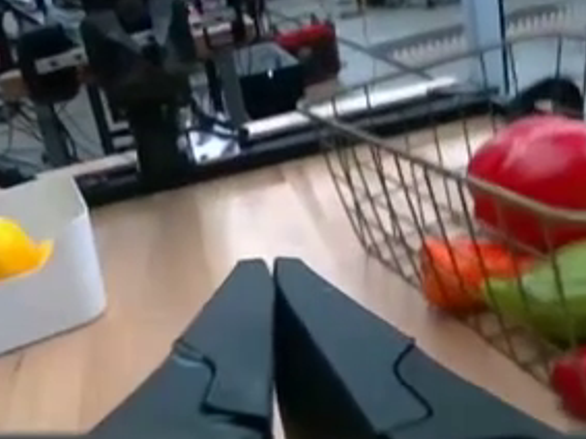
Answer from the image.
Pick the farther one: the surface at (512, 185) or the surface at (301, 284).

The surface at (512, 185) is deeper.

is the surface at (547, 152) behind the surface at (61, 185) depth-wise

No.

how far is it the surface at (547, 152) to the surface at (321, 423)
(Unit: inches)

Straight line: 14.3 in.

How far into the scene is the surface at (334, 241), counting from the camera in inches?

The depth is 21.8 in.

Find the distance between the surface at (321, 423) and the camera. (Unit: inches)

It's about 3.1 in away.

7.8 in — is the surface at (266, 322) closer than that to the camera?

Yes.

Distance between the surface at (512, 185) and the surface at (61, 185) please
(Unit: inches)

~15.0 in

